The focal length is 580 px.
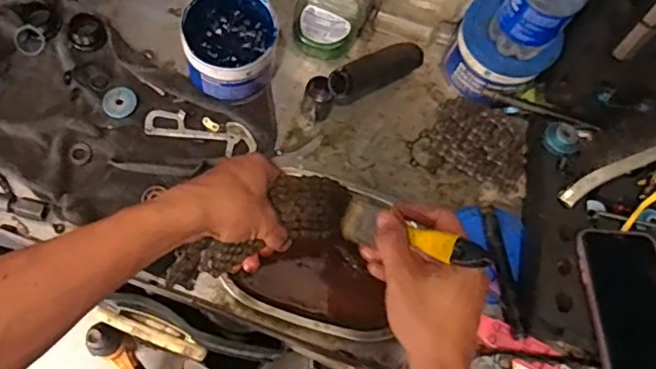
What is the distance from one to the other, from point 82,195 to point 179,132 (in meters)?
0.123

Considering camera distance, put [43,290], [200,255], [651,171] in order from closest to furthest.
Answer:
[43,290]
[200,255]
[651,171]

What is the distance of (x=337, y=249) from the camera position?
604mm

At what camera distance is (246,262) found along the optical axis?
52.8cm

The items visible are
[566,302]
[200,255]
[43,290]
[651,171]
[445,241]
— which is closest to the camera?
[43,290]

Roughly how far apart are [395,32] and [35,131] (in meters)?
0.437

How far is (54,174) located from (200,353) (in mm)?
259

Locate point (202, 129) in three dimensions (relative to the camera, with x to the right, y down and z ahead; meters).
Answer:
(-0.142, -0.062, 0.636)

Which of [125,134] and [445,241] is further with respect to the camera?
[125,134]

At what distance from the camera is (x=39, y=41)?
2.090 feet

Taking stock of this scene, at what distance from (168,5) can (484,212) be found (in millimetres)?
445

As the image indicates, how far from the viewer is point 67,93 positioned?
2.053 ft

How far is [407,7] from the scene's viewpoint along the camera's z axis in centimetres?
70.2

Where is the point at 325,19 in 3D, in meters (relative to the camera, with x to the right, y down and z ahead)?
(-0.004, -0.180, 0.624)

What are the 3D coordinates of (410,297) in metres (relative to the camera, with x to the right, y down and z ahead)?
(0.062, 0.087, 0.460)

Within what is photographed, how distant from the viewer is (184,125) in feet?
2.076

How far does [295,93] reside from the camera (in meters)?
0.674

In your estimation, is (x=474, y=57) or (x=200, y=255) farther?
(x=474, y=57)

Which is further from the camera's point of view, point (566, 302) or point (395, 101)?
point (395, 101)

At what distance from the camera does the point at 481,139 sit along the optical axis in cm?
67.3

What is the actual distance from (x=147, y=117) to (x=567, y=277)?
1.521 ft

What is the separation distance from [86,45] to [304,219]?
338mm

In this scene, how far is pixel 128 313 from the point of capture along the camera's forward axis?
665mm
